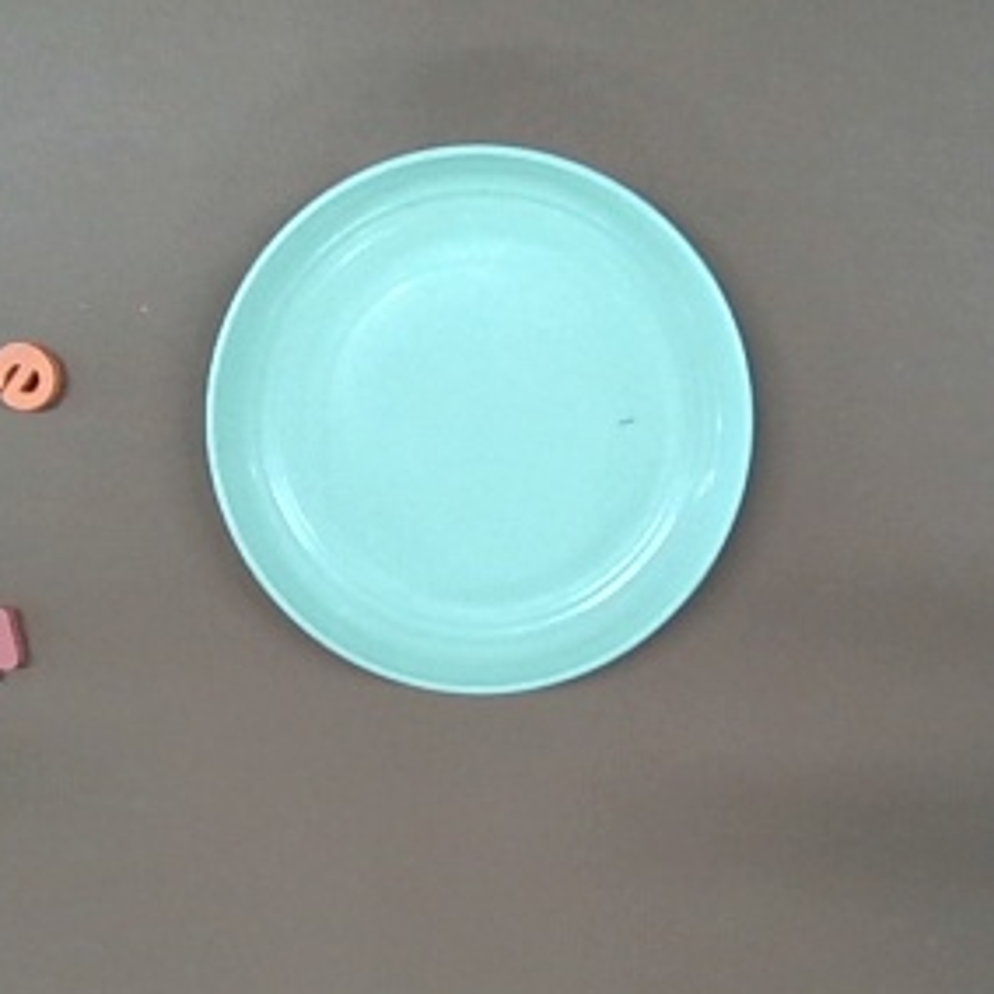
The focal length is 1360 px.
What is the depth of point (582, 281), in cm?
49.5
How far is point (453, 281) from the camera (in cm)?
49.9
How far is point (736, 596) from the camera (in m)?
0.53
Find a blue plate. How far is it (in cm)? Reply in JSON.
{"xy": [484, 390], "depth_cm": 50.8}
